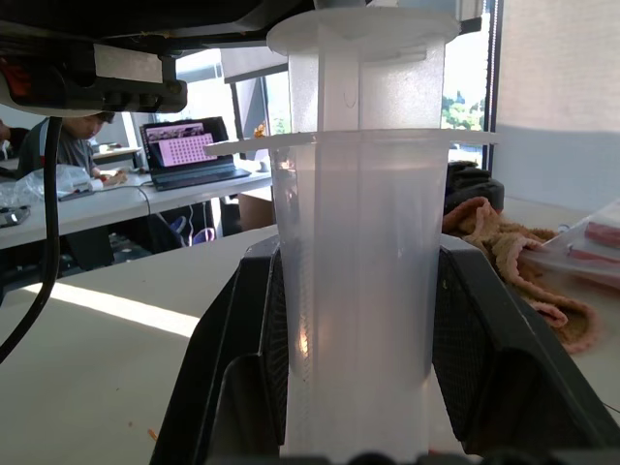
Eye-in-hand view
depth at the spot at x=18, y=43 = 8.5 cm
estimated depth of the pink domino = Pink domino not found
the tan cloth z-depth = 39.7 cm
